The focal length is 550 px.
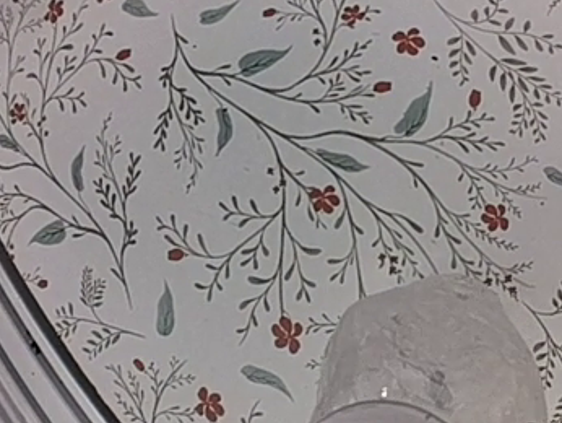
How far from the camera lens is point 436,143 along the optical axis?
0.895 ft

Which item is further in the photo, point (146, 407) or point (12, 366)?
point (12, 366)

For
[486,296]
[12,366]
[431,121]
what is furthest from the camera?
[12,366]

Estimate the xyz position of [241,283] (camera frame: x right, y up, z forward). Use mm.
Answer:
(-22, -39, 298)

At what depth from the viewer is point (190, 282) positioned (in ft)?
1.008

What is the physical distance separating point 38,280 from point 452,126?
27.4 centimetres

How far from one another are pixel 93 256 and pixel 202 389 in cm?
10.4

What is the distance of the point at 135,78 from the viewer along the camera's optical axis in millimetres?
333

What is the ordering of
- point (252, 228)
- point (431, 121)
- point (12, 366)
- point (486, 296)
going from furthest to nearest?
1. point (12, 366)
2. point (252, 228)
3. point (431, 121)
4. point (486, 296)

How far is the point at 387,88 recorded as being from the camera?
0.929 ft

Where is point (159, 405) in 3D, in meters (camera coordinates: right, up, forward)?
(-0.073, -0.113, 0.307)

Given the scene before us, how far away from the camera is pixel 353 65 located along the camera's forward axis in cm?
29.0

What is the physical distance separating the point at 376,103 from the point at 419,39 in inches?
1.68

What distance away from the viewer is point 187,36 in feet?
1.066

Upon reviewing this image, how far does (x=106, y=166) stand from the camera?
1.092 ft

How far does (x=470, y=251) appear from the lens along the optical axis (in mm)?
262

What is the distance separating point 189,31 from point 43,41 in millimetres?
123

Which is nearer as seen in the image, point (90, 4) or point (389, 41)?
point (389, 41)

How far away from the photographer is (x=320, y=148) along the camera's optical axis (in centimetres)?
29.1

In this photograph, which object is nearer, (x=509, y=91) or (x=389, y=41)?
(x=509, y=91)

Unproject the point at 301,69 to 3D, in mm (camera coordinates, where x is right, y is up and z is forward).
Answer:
(10, 78, 299)

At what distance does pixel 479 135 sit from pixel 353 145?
66 mm

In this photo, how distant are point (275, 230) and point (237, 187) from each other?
0.105 feet
